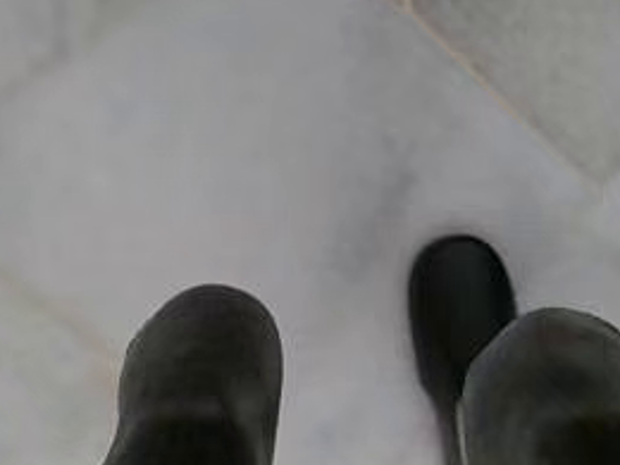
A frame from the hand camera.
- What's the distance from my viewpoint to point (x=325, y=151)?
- 24.1 inches
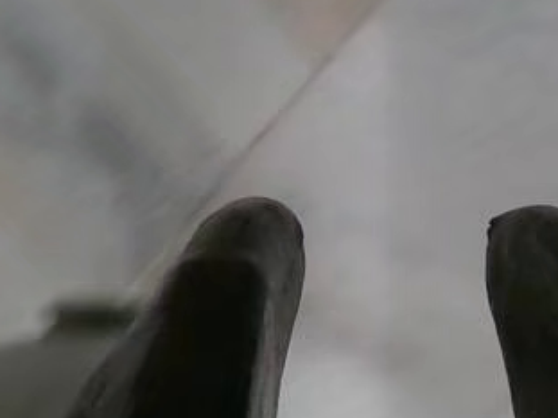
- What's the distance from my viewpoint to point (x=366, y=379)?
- 25.0 inches
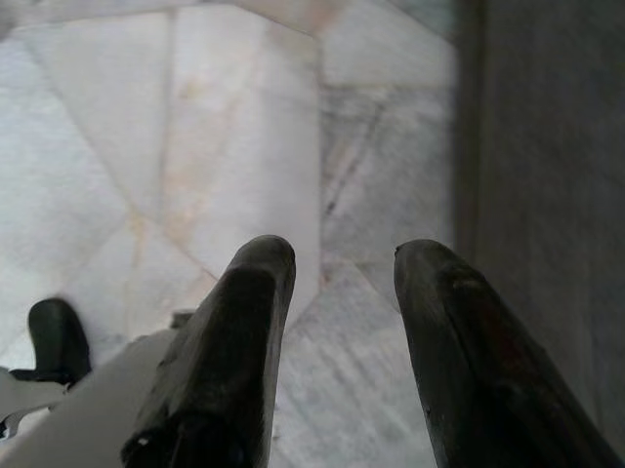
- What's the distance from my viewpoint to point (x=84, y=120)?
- 24.1 inches
